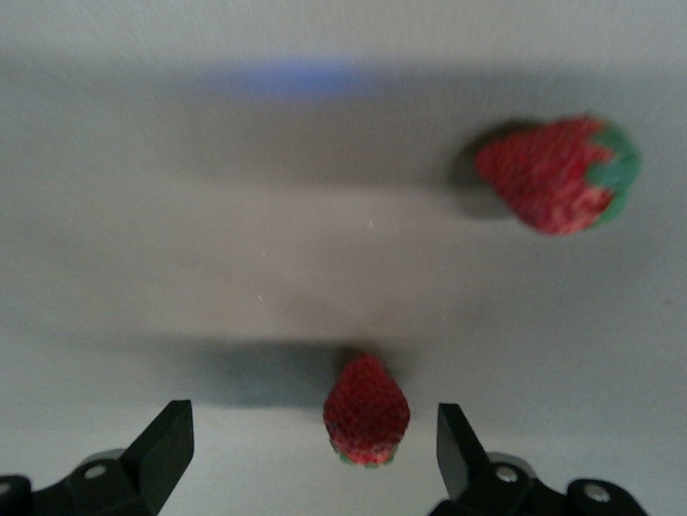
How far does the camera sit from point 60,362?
0.161 metres

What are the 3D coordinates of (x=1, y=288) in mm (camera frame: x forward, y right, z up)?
(145, -121, -10)

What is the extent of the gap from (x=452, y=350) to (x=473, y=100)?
0.091 meters

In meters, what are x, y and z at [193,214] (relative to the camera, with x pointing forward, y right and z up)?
(0.133, -0.049, 0.014)

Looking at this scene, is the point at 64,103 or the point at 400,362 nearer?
the point at 64,103

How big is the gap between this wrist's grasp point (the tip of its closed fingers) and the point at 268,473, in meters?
0.056

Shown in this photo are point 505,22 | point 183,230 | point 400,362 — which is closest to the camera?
point 505,22

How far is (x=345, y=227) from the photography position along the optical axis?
13.6cm

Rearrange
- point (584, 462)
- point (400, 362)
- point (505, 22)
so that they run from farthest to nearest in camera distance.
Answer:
point (584, 462) > point (400, 362) > point (505, 22)

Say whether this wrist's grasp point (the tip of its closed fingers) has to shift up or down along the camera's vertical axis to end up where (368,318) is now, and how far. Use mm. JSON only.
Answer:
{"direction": "up", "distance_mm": 38}

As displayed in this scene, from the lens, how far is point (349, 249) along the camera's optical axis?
0.139 meters

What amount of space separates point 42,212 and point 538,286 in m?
0.168

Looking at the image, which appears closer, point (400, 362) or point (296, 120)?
point (296, 120)

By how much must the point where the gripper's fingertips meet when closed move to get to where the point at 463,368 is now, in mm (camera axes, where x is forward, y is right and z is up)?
(1, 57, 17)

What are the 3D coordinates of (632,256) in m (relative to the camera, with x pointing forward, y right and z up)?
(0.142, 0.099, 0.001)

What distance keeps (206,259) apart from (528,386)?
136mm

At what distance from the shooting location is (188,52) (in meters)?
0.111

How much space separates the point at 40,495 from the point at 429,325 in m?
0.124

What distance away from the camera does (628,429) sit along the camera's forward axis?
0.182 meters

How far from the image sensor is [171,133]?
0.397ft

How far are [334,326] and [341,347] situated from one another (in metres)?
0.011

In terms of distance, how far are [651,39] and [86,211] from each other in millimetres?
172

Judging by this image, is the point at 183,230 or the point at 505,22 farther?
the point at 183,230

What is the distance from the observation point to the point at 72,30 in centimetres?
10.9

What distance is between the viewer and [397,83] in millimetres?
115

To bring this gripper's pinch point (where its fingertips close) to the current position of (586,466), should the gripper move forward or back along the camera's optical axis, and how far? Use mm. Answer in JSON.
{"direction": "forward", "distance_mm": 29}

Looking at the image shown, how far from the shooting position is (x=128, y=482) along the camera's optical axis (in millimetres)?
102
